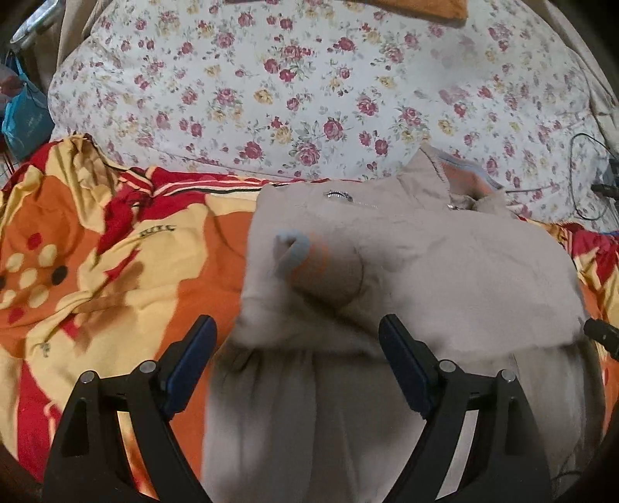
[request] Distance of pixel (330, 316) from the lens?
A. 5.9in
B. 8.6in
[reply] A
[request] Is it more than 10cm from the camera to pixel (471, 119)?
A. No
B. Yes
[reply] B
